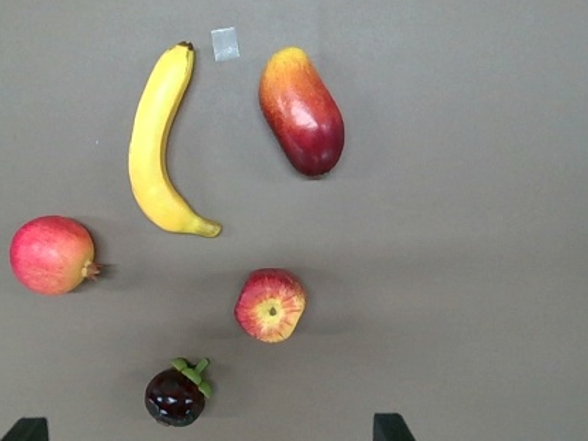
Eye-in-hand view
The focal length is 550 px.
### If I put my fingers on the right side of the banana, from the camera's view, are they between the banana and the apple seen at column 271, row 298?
yes

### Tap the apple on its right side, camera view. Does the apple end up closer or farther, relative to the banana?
closer

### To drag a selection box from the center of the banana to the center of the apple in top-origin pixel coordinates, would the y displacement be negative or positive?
positive

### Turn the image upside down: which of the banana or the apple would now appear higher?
the apple

